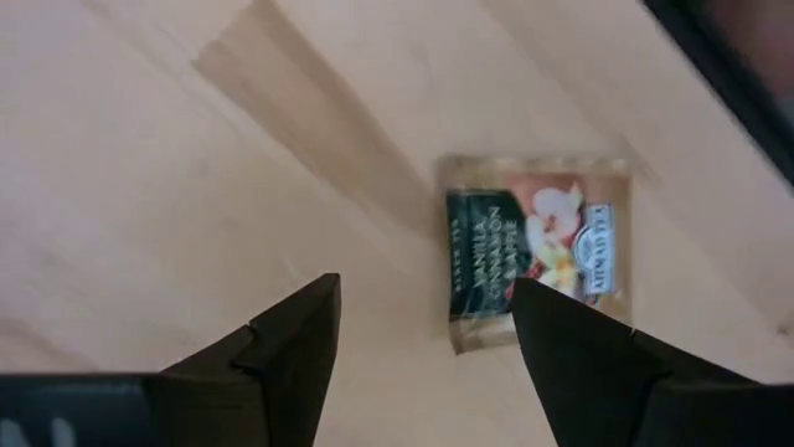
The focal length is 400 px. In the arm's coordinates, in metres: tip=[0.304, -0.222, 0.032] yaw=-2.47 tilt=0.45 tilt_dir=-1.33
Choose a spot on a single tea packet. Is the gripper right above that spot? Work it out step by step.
Single tea packet: at (534, 248)
Where the gripper would land: (411, 286)
Error right in the picture ~ 0.044 m
Error up in the picture ~ 0.014 m
Picture right, in the arm's axes = (cos(yaw), sin(yaw)) = (cos(-2.47), sin(-2.47)) = (-0.783, -0.622)
Picture up, in the arm's axes = (-sin(yaw), cos(yaw)) = (0.622, -0.783)
Move = error right * picture right + error up * picture up = 0.044 * (-0.783, -0.622) + 0.014 * (0.622, -0.783) = (-0.026, -0.038) m
Goal = tip + move = (0.304, -0.222) + (-0.026, -0.038) = (0.278, -0.260) m
Distance to move = sqrt((-0.026)**2 + (-0.038)**2) = 0.046 m
Lined up (within 0.02 m)? 0.046 >= 0.02, so no
